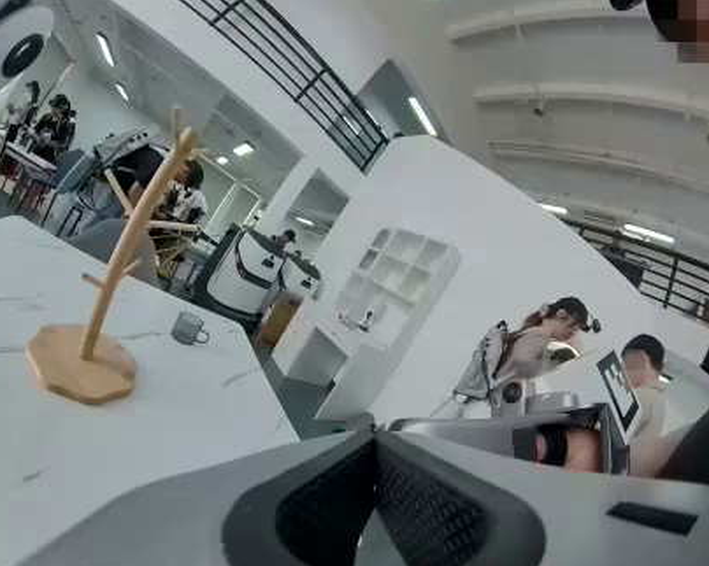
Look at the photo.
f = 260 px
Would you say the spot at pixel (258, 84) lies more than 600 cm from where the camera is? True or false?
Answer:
False.
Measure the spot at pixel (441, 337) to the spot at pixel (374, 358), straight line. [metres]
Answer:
I get 0.613 m.
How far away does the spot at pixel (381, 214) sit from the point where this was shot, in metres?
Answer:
3.343 m from the camera.
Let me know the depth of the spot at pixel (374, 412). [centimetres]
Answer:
225.1 cm, roughly.
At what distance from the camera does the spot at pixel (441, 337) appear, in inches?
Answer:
It's roughly 86.7 in from the lens.
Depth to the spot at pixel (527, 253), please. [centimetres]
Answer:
About 204.9 cm.
